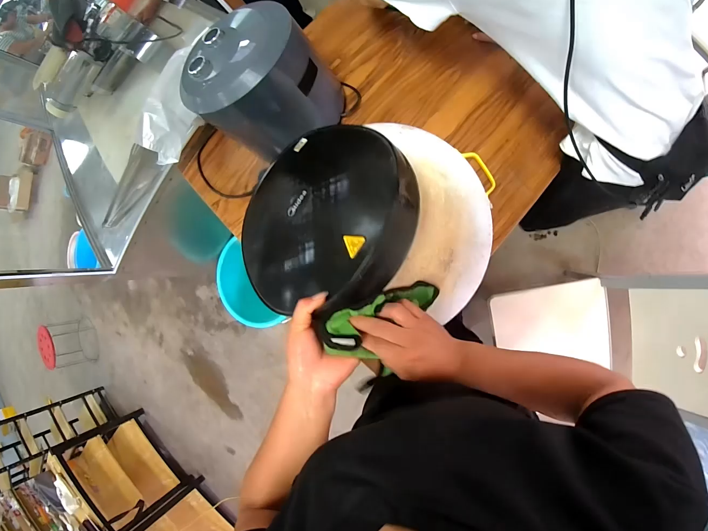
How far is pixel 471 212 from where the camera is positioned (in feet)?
1.816

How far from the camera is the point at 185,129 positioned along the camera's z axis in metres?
0.531

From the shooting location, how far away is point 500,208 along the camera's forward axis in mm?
574

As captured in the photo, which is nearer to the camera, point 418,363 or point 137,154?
point 418,363

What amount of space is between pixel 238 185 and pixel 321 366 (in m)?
0.529

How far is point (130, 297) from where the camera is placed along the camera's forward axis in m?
1.673

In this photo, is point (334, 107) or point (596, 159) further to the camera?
point (334, 107)

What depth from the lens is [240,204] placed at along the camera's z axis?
0.718m

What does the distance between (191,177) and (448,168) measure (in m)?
0.615

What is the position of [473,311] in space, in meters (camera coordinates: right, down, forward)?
(0.473, 0.182, 1.248)

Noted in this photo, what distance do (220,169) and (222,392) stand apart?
1.292m

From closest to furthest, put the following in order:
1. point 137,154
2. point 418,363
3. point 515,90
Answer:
point 418,363 → point 515,90 → point 137,154

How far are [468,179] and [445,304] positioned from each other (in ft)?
0.748

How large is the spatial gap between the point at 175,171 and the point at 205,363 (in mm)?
1204

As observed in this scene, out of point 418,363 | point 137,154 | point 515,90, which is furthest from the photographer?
point 137,154

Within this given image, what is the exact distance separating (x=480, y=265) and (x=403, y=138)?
27.2 cm

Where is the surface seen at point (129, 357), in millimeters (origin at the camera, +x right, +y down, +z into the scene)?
(-1392, 556, 1640)

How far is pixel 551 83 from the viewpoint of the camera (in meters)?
0.343

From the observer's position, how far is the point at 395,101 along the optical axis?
62.9 cm

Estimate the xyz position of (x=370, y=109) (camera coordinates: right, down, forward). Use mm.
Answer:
(31, -329, 642)

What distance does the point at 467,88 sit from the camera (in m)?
0.596

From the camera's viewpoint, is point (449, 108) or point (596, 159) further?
point (449, 108)

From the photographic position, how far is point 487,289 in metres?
1.294
